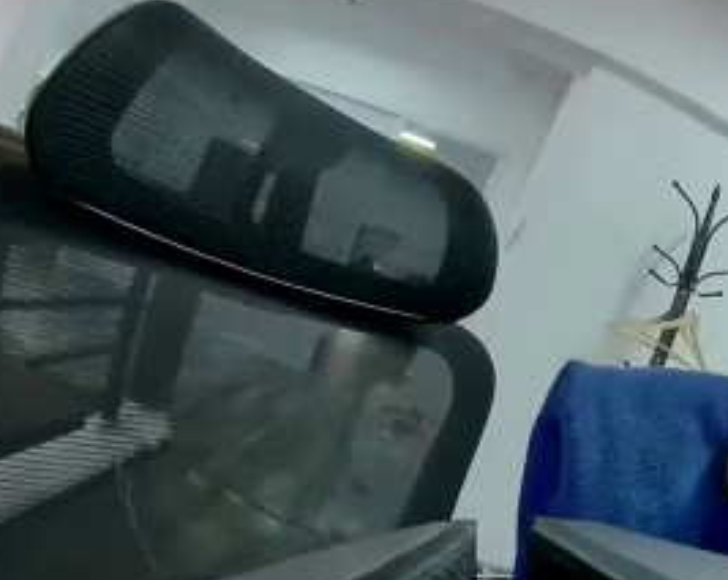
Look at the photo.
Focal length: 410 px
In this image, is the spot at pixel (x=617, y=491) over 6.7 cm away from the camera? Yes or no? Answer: yes
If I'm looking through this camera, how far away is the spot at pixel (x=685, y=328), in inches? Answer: 40.5 in from the camera.
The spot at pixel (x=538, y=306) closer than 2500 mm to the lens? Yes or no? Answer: yes
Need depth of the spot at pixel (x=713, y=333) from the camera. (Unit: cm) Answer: That's 121.8 cm.
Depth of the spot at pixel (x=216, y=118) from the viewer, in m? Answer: The depth is 0.292 m.
